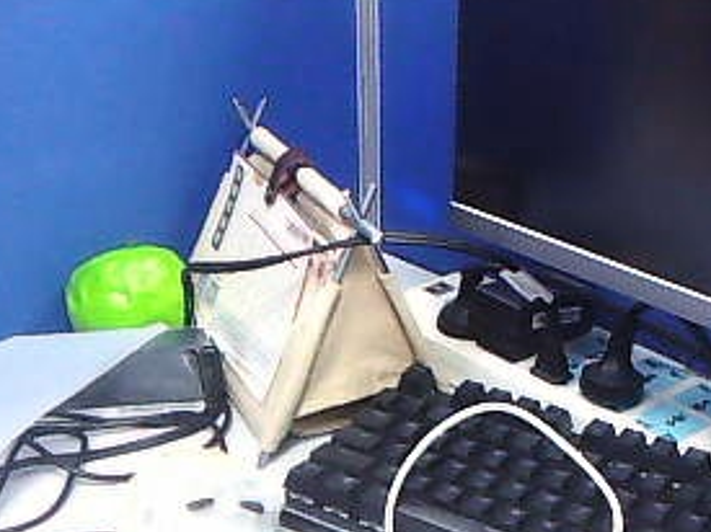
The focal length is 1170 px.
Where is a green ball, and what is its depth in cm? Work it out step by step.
Position in the image: (120, 287)
Endpoints: (65, 290), (181, 283)
Apparent span = sqrt((181 - 65)**2 + (290 - 283)**2) = 116 px
True span ~ 7.3 cm
Depth = focal length * true span / apparent span = 1170 * 7.3 / 116 = 73.6 cm
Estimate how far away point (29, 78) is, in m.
0.719
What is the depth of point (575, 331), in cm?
72.8
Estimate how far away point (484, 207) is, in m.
0.667
